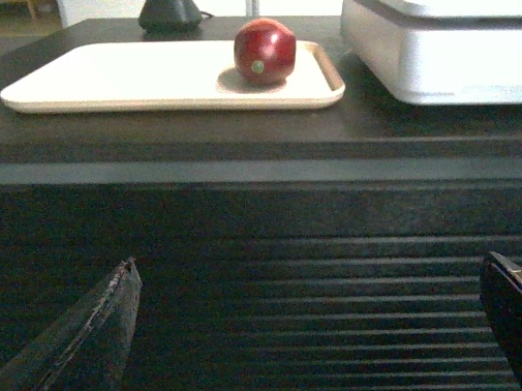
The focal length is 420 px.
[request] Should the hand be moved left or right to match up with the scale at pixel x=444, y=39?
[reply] Right, judging by the image.
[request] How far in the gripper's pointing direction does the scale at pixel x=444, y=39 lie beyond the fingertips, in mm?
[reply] Still 228 millimetres.
